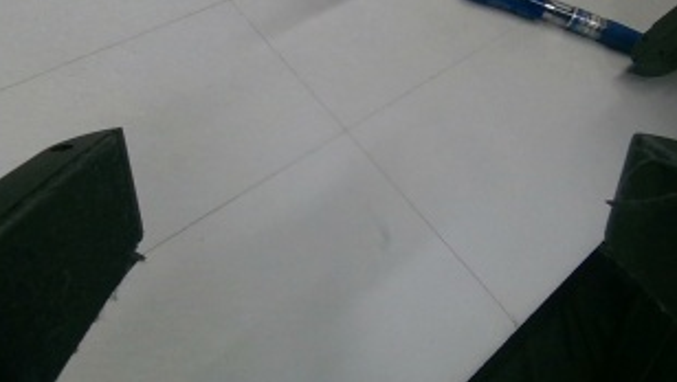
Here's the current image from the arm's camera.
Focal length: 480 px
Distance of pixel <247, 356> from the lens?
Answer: 16.2 cm
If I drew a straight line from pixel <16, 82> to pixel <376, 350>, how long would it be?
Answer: 17.9 cm
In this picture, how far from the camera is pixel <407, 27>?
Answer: 24.9 cm
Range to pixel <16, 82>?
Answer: 19.4 cm
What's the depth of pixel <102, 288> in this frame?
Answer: 7.9 cm
